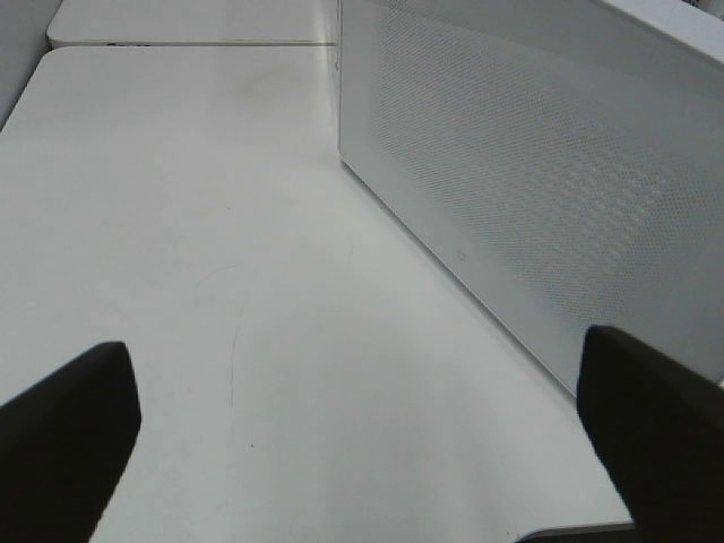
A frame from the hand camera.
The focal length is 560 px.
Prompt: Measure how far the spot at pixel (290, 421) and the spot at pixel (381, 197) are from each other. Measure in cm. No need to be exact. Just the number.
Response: 22

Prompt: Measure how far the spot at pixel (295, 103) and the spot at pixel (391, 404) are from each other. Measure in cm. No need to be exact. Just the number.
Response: 36

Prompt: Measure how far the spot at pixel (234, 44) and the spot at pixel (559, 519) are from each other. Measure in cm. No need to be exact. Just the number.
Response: 61

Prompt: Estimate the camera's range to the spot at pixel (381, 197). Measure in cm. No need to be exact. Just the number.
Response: 50

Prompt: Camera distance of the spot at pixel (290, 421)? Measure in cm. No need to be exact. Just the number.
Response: 38

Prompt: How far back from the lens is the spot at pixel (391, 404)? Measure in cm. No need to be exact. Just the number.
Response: 39

